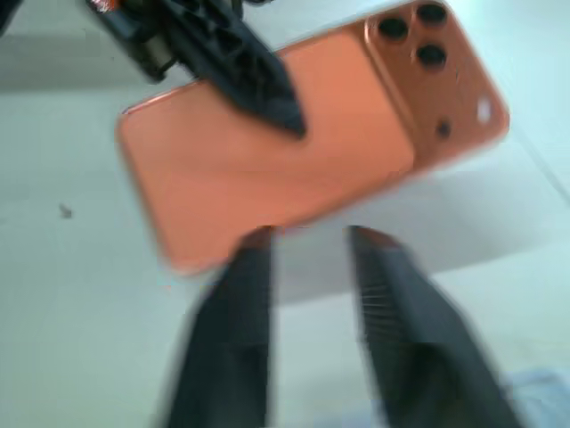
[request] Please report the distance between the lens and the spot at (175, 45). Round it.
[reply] roughly 0.15 meters
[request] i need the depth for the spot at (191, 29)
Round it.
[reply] roughly 0.14 meters
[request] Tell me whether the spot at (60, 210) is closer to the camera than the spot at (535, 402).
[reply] no
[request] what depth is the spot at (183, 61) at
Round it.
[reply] roughly 0.15 meters
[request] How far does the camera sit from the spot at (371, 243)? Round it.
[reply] roughly 0.08 meters
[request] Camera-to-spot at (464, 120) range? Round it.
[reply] roughly 0.16 meters
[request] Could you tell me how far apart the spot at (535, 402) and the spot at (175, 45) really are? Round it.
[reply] roughly 0.22 meters
